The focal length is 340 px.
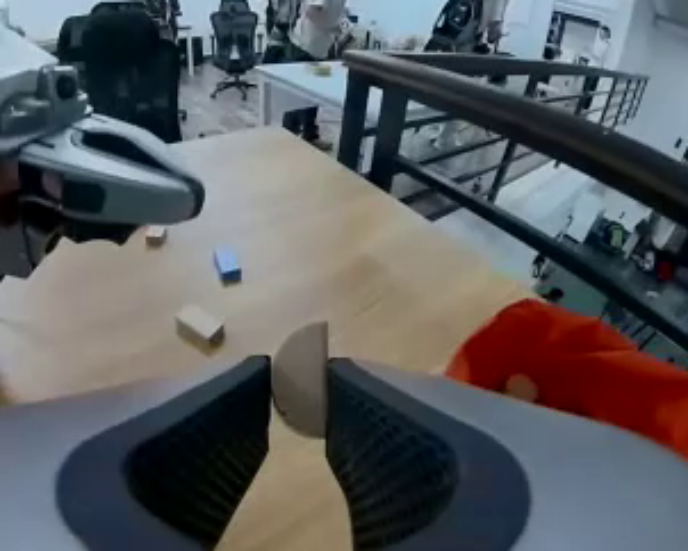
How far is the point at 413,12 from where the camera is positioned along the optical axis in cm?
453.1

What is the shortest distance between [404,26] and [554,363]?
6181mm

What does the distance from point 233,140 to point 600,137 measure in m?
0.857

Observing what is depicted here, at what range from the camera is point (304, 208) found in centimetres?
68.0

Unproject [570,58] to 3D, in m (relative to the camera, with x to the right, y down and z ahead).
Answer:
(3.252, -2.795, 3.770)

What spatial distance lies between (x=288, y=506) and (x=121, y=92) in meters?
1.306

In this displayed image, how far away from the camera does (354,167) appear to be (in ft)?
3.389

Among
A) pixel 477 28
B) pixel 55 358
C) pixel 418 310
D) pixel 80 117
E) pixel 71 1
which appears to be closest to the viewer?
pixel 80 117

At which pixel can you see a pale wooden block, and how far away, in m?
(297, 379), 0.120 m

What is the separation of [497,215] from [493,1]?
7.854ft

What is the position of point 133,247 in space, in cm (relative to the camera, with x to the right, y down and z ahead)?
(-35.6, -3.7, 52.2)

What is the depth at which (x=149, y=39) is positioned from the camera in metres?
0.915

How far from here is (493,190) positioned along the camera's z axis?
6.589ft

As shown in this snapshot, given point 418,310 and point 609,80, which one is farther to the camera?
point 609,80

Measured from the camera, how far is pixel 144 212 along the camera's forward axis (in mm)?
171

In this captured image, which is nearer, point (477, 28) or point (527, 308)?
point (527, 308)

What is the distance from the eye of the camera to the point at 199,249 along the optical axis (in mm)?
548

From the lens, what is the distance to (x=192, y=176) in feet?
0.625
